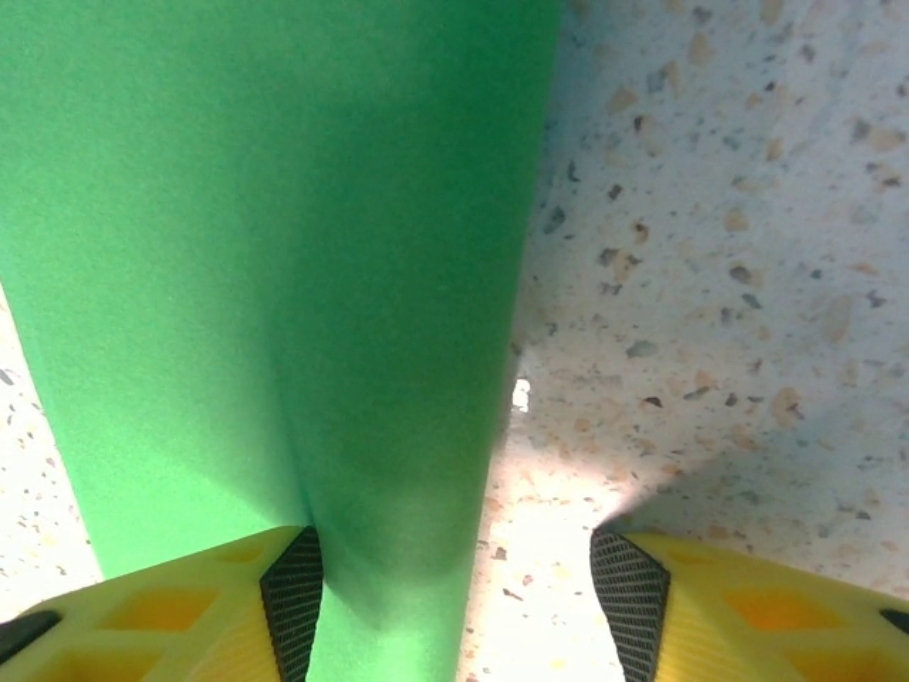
> What lateral correction lines the TCP up with the green sheet at <266, 198>?
2.6 cm to the left
